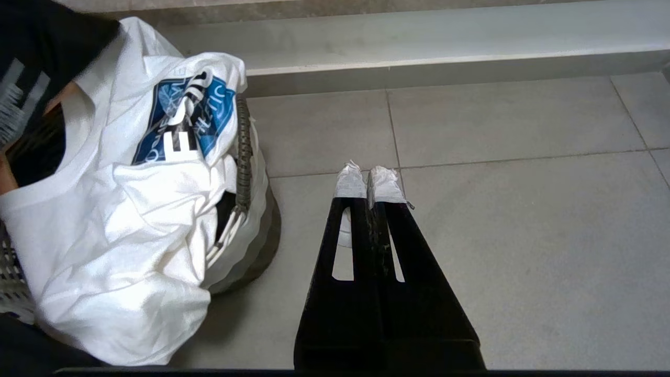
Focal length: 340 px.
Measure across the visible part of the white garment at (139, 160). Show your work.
True size: about 35.5 cm
Opposite edges: (68, 343), (181, 56)
Apparent size = sqrt((181 - 68)^2 + (343 - 56)^2) = 308 px
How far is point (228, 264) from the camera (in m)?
0.414
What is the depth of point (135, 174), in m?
0.370
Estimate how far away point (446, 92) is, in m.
0.875
